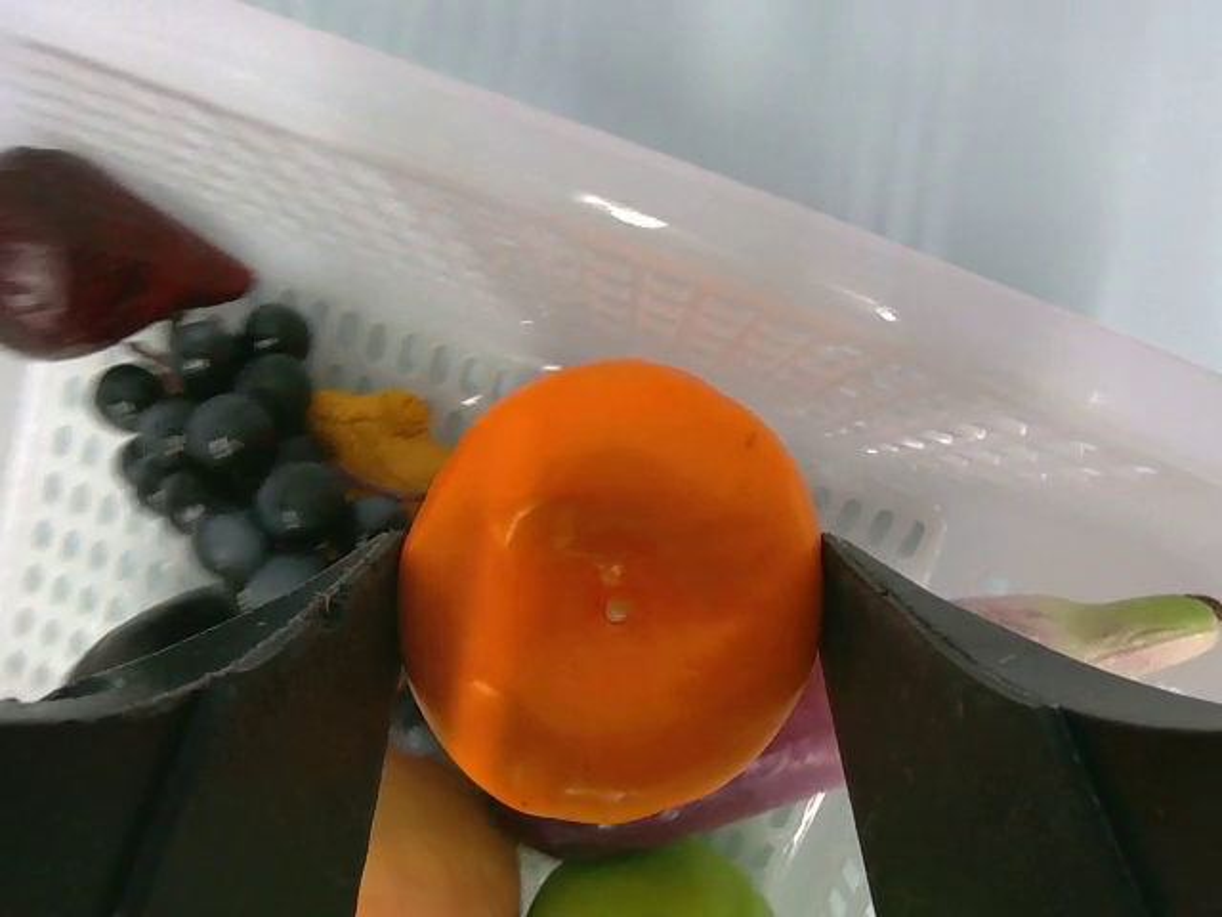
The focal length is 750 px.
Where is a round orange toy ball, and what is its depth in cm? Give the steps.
Pixel: (594, 516)
Edge pixels: (611, 362), (611, 822)
Size in the image = 822 - 362 = 460 px
Real size: about 7.5 cm
Depth = focal length * real size / size in the image = 750 * 7.5 / 460 = 12.2 cm
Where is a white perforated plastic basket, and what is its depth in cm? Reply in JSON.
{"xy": [573, 249], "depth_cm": 12.4}
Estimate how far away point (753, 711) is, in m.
0.121
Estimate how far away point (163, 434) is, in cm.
17.3
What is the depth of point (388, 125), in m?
0.106
